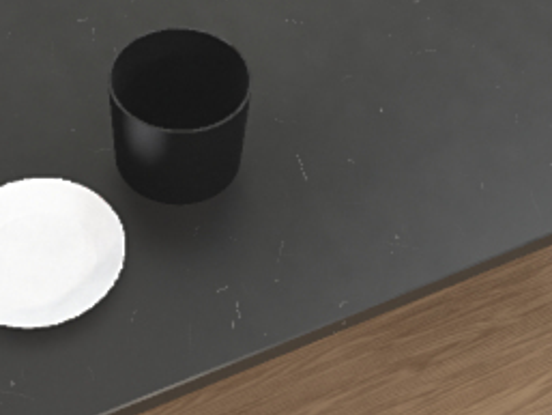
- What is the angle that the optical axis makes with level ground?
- 54 deg
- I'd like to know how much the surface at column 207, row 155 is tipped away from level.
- 88 deg
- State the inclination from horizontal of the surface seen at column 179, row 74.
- 89 deg
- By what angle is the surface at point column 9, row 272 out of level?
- 0 deg
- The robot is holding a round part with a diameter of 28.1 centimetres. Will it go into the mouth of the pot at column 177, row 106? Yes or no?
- No
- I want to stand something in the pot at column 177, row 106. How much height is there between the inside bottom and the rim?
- 10.8 centimetres
